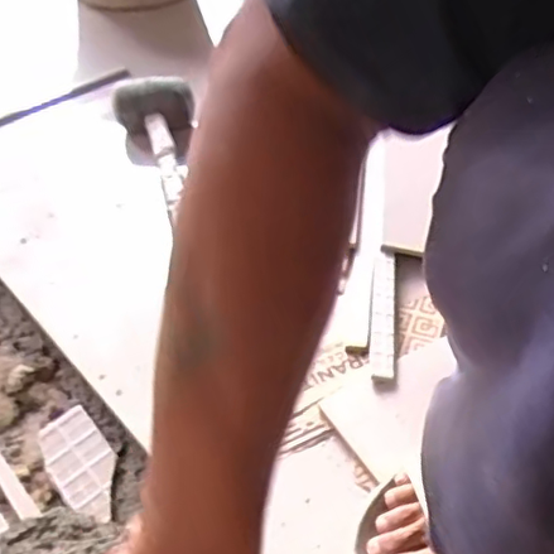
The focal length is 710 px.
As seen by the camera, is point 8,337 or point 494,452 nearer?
point 494,452

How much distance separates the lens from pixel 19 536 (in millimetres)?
565

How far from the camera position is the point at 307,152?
253mm

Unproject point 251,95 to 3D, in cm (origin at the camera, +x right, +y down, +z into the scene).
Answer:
(-0.7, -6.2, 25.3)

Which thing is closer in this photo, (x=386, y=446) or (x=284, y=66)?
(x=284, y=66)

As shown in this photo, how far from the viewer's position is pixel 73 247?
2.629 feet

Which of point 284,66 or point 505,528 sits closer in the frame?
point 505,528

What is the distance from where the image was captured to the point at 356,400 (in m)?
0.604

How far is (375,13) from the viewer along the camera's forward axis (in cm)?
22.3

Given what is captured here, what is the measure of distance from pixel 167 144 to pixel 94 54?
0.574 m

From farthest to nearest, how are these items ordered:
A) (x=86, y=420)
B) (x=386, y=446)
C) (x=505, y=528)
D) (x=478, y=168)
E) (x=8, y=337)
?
(x=8, y=337) > (x=86, y=420) > (x=386, y=446) > (x=478, y=168) > (x=505, y=528)

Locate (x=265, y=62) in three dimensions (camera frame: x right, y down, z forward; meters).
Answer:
(-0.002, -0.073, 0.251)

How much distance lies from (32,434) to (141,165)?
393 mm

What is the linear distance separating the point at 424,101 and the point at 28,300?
58.2cm

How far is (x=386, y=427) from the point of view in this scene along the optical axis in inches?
23.04

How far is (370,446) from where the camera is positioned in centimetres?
57.6

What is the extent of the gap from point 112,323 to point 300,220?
471 mm

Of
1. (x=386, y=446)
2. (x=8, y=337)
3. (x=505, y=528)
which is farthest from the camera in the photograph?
(x=8, y=337)

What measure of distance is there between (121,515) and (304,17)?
46.9 cm

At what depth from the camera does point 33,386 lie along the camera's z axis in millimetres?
690

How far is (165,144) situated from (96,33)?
1.724 ft

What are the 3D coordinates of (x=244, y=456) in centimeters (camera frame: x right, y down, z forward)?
(-1.2, 7.3, 28.7)

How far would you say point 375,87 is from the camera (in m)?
0.236
